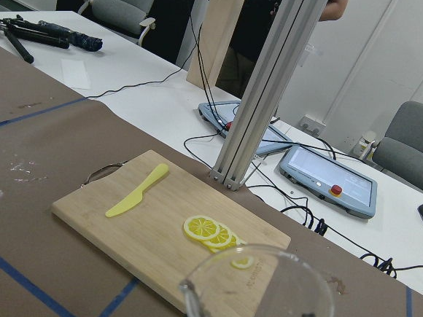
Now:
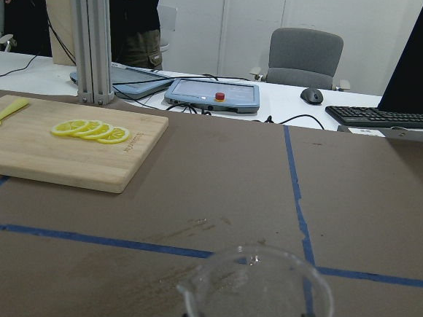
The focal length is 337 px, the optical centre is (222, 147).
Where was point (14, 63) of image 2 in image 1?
[155, 71]
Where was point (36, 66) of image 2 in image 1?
[171, 80]
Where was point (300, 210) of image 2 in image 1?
out of view
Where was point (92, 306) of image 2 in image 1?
out of view
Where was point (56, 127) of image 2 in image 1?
[189, 224]
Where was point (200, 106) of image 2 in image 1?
[311, 190]
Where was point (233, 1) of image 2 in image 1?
[372, 53]
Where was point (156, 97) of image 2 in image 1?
[270, 159]
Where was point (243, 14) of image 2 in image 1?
[377, 69]
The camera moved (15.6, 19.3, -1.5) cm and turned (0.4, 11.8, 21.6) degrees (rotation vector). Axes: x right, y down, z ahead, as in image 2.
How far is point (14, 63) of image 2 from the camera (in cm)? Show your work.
Match in image 1: (155, 71)
Lens distortion: small
Without the rotation = (155, 71) rotated by (-0.4, -11.8, -21.6) degrees = (55, 114)
Parallax in y = 114 - 63 = 51 px
Pixels from centre = 114 - 147 = -33 px
Depth = (focal length × move down - pixels from centre × move ahead) / parallax = (337 × 19.3 - (-33) × (-1.5)) / 51 = (6504.1 - 49.5) / 51 = 6454.6 / 51 = 126.6 cm
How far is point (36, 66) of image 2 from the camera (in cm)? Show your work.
Match in image 1: (171, 80)
Lens distortion: small
Without the rotation = (171, 80) rotated by (-0.4, -11.8, -21.6) degrees = (76, 117)
Parallax in y = 117 - 66 = 51 px
Pixels from centre = 117 - 147 = -30 px
Depth = (focal length × move down - pixels from centre × move ahead) / parallax = (337 × 19.3 - (-30) × (-1.5)) / 51 = (6504.1 - 45) / 51 = 6459.1 / 51 = 126.6 cm
